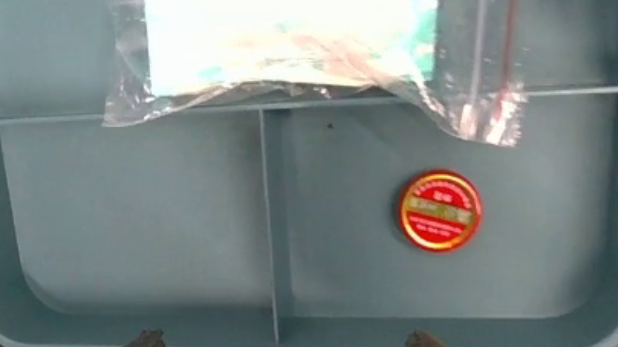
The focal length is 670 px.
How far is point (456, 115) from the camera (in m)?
0.178
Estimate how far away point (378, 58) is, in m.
0.195
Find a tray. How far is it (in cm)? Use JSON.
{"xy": [201, 227], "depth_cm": 23.2}
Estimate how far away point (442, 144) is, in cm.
21.0
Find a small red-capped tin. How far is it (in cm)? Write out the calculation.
Location: (439, 207)
Opposite edges: (398, 210), (481, 210)
Size in the image = 481 - 398 = 83 px
Physical size ≈ 2.5 cm
Distance = focal length × physical size / size in the image = 670 × 2.5 / 83 = 20.2 cm
